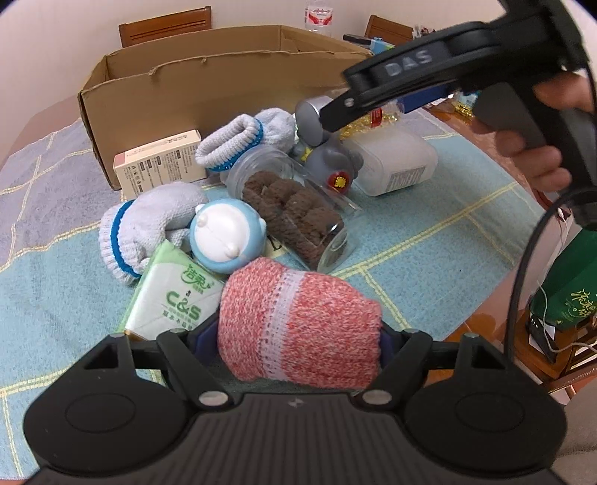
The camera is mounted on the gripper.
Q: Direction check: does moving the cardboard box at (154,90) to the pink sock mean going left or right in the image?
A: right
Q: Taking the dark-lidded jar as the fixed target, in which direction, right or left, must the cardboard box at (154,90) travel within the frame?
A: right
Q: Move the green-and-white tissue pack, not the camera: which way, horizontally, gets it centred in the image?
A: right
